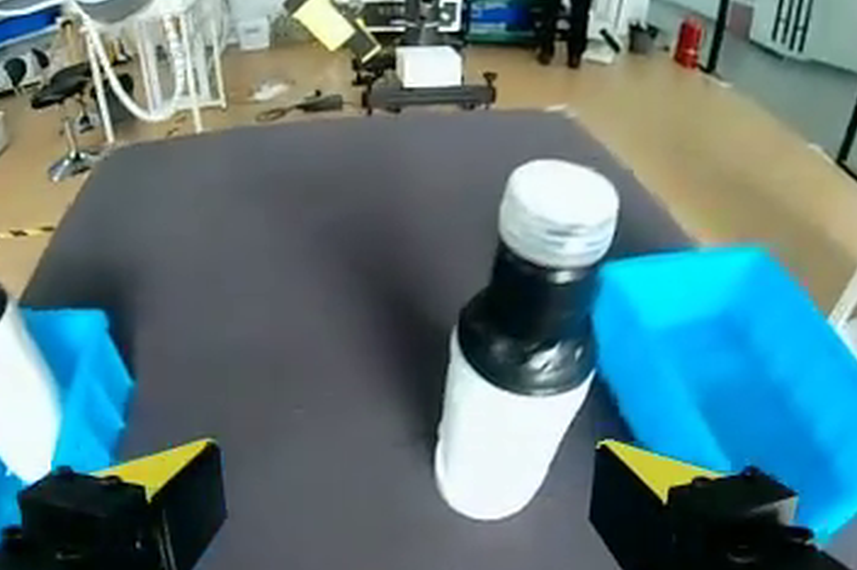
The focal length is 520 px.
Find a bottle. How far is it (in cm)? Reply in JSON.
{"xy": [520, 348], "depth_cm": 19.1}
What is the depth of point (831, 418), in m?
0.28
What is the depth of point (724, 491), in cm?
7.4
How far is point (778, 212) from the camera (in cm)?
202.4
